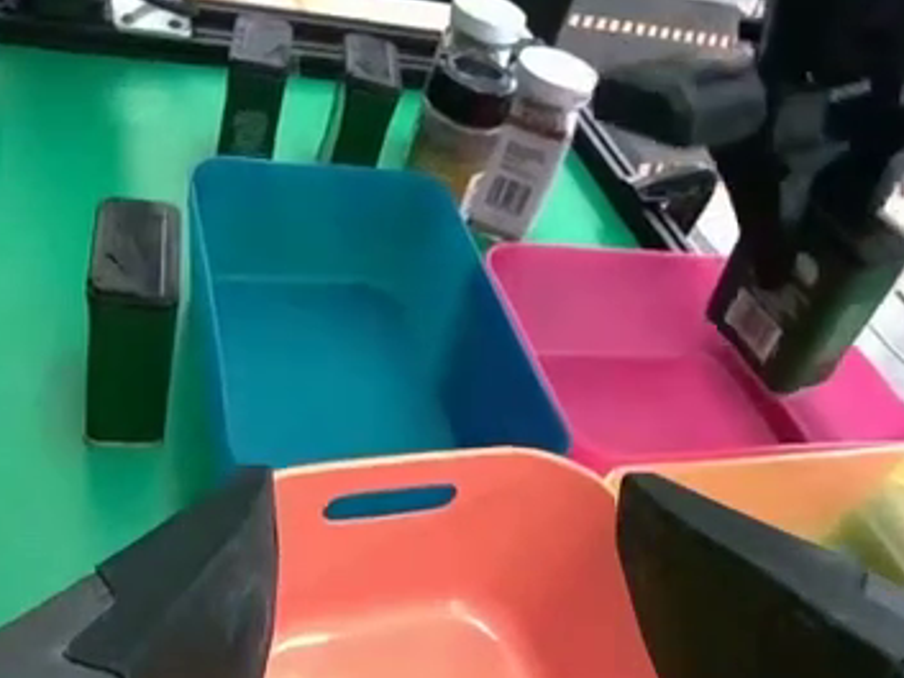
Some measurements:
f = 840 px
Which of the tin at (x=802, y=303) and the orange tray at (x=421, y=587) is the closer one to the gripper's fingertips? The orange tray
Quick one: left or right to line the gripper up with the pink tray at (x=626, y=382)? Right
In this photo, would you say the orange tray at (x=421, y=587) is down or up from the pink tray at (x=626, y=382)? Down
